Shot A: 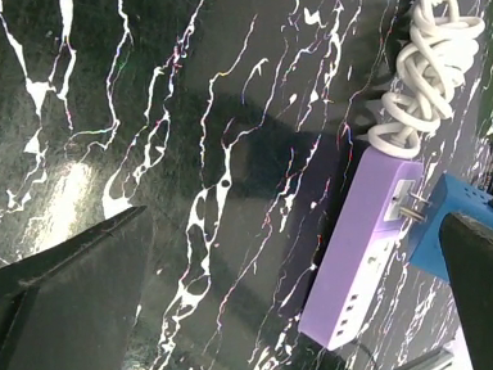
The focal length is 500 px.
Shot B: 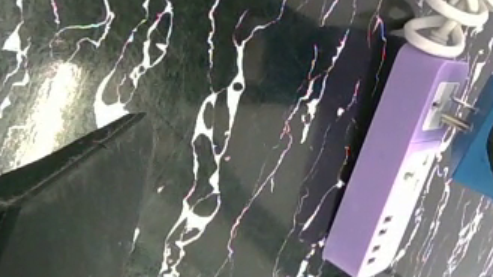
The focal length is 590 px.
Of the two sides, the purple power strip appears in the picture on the right.
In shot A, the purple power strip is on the right.
